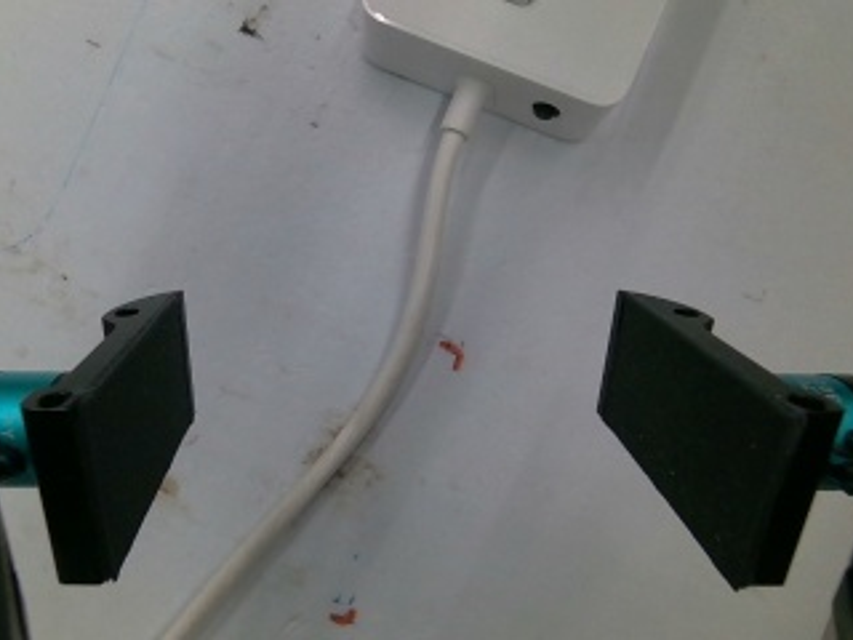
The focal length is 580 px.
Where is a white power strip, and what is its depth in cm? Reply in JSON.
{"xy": [553, 49], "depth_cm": 17.1}
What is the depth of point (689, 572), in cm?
18.8
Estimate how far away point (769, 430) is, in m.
0.07
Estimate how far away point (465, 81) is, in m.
0.18
